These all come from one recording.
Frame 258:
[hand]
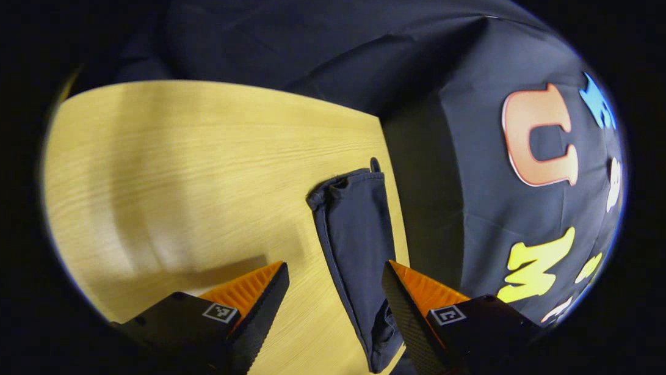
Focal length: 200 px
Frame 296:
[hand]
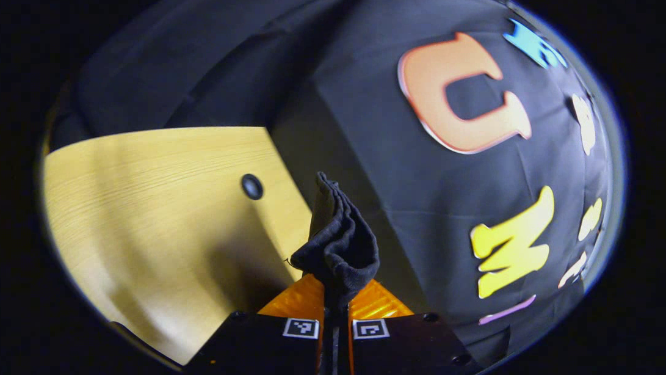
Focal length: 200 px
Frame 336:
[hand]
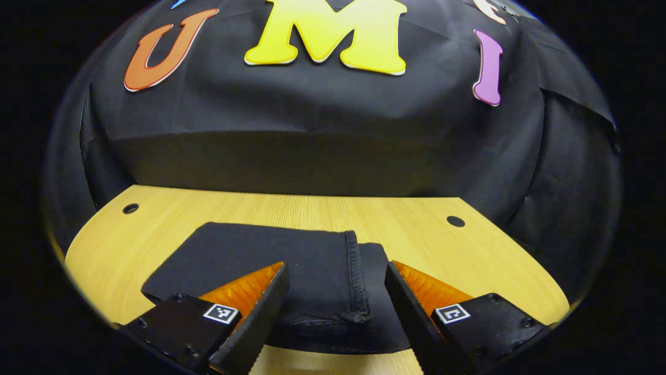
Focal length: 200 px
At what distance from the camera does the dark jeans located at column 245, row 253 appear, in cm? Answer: 25.5
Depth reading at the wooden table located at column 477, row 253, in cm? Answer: 36.8
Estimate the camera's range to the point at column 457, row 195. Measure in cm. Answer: 58.4
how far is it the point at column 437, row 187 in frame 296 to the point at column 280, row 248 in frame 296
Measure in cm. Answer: 33.3
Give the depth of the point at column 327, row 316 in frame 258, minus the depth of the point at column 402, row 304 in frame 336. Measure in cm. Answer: 13.0
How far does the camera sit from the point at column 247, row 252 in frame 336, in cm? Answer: 25.7
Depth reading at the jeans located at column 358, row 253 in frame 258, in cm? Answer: 29.3
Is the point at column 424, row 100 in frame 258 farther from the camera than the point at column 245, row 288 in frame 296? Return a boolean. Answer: True
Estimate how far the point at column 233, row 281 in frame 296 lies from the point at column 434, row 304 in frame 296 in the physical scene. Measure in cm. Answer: 55.3
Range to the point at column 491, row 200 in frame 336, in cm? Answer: 62.1
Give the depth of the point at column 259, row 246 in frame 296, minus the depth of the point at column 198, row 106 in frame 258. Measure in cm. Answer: 16.8
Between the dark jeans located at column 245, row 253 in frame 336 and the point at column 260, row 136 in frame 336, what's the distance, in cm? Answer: 25.4
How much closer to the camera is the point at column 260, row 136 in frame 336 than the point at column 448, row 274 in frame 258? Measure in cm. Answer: 9.9
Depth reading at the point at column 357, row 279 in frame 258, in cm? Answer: 28.3
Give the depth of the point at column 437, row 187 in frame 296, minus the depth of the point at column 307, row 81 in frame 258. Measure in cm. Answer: -16.1
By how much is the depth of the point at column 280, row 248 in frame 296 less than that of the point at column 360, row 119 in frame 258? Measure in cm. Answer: 8.9
